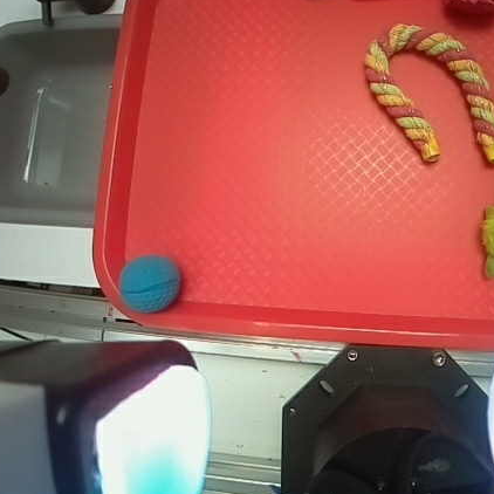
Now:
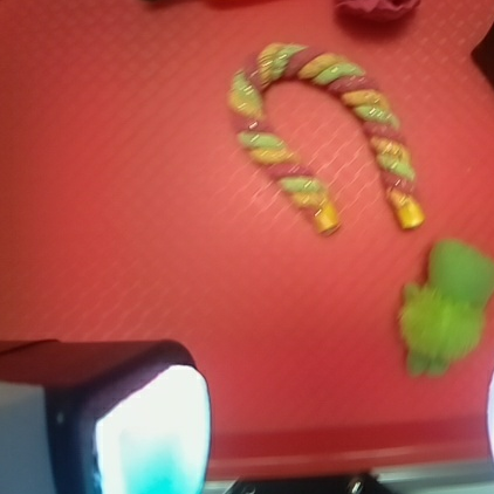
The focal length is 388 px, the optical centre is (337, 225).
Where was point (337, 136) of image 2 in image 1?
[442, 93]
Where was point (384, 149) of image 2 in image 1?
[477, 103]
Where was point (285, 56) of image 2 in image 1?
[408, 33]
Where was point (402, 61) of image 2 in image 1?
[492, 44]
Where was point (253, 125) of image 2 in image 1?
[383, 78]
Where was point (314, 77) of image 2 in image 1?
[428, 49]
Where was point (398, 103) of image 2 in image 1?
[488, 74]
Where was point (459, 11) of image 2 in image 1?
out of view
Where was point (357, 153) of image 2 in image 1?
[456, 106]
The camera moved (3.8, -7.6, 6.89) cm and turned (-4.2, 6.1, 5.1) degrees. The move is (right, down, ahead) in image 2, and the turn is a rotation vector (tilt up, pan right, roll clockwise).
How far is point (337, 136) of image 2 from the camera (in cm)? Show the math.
Same point in image 1: (442, 93)
Lens distortion: small
Without the rotation = (442, 93) rotated by (4.2, -6.1, -5.1) degrees = (388, 56)
Parallax in y = 56 - 136 = -80 px
Pixels from centre = 56 - 225 = -169 px
Depth = (focal length * move down - pixels from centre * move ahead) / parallax = (388 * (-7.6) - (-169) * 6.89) / (-80) = (-2948.8 - (-1164.41)) / (-80) = -1784.39 / (-80) = 22.3 cm
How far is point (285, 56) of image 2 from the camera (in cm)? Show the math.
Same point in image 1: (408, 33)
Lens distortion: small
Without the rotation = (408, 33) rotated by (4.2, -6.1, -5.1) degrees = (349, -5)
Parallax in x = 349 - 285 = 64 px
Pixels from centre = 349 - 337 = 12 px
Depth = (focal length * move right - pixels from centre * move ahead) / parallax = (388 * 3.8 - 12 * 6.89) / 64 = (1474.4 - 82.68) / 64 = 1391.72 / 64 = 21.7 cm
